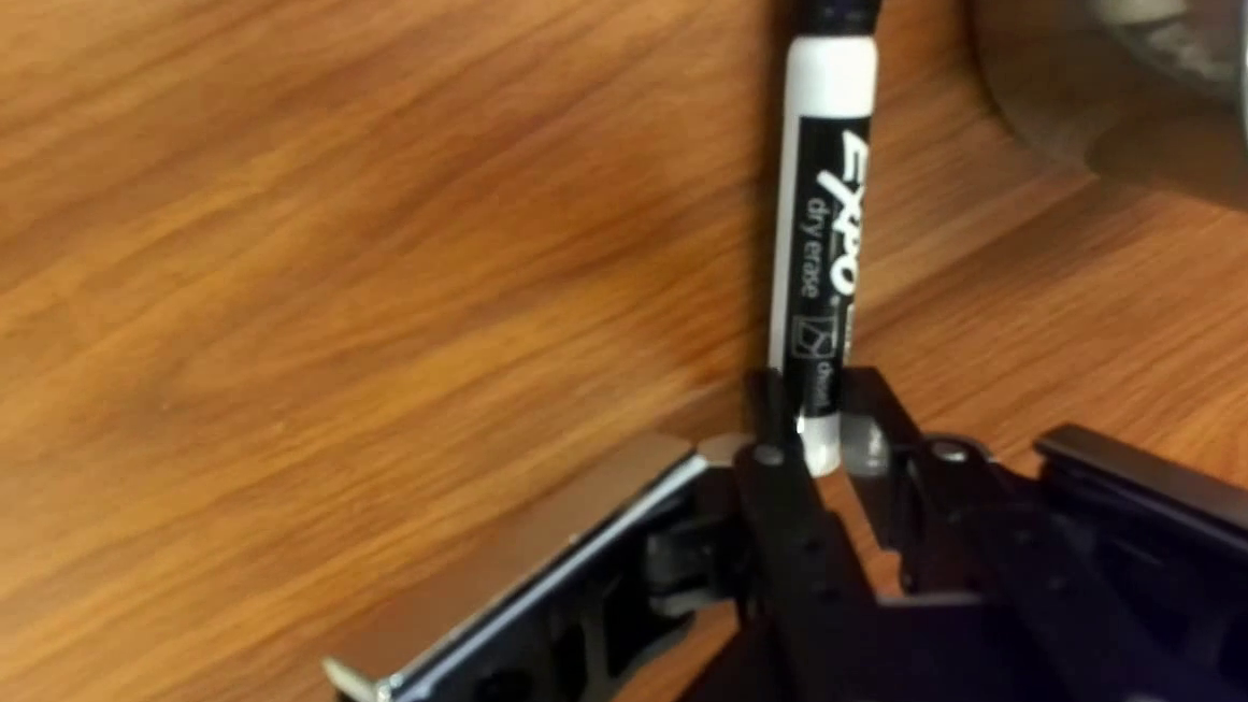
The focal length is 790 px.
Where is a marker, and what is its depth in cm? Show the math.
Pixel: (833, 55)
Endpoints: (780, 203), (861, 210)
Size in pixels = √((861 - 780)² + (210 - 203)²) = 81 px
Real size ≈ 1.5 cm
Depth = focal length · real size / size in pixels = 790 · 1.5 / 81 = 14.6 cm
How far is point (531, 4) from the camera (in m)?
0.138
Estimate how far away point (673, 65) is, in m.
0.150
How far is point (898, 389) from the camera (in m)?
0.197
